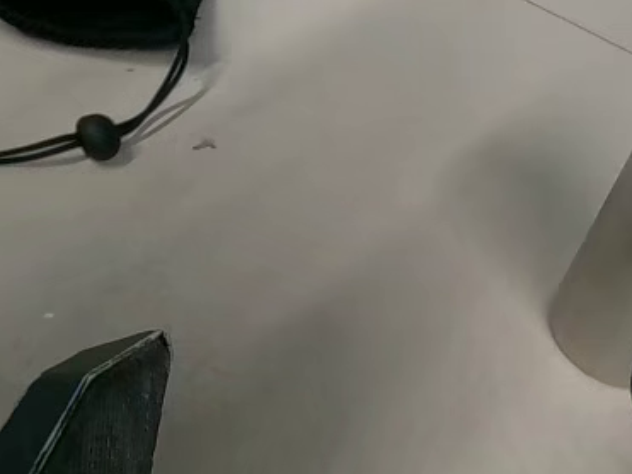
1. How much deeper does pixel column 453, row 21 sit in the image than pixel column 486, row 471 (inches)?
That's about 6.5 in.
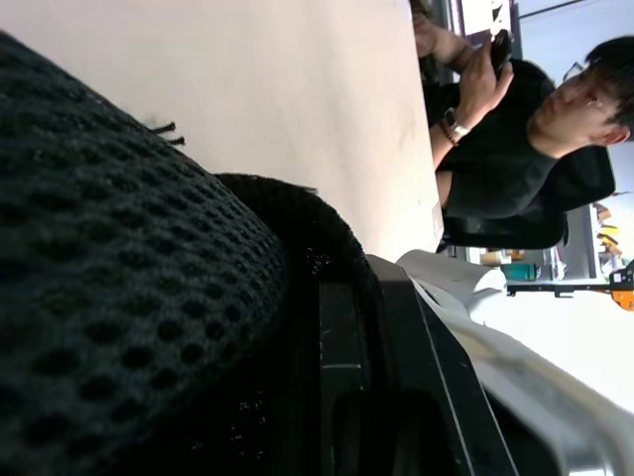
2. How much deeper does pixel column 531, row 146 sit in the image than pixel column 324, row 66 (inches)?
That's about 22.7 in.
